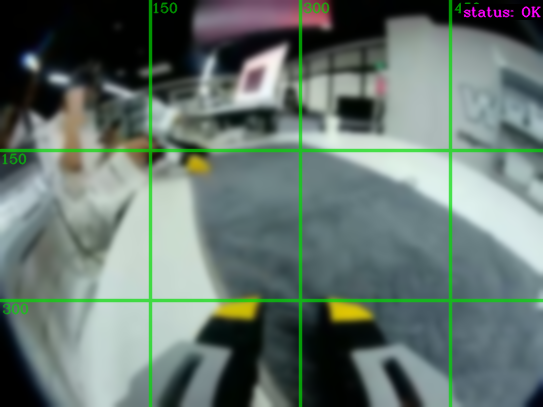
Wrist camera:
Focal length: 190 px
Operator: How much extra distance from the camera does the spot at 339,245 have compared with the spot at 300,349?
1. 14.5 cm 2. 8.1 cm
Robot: 2
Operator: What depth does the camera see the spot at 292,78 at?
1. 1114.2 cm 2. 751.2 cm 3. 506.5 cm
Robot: 3
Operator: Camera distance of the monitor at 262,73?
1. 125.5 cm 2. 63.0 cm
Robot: 2
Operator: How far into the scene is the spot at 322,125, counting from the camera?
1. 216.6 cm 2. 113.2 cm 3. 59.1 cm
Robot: 1
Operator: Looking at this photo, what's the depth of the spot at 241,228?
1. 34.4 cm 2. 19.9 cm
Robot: 2
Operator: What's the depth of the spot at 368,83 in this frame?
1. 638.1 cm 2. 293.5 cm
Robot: 2
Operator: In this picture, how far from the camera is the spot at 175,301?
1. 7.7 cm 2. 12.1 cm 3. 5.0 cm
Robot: 2
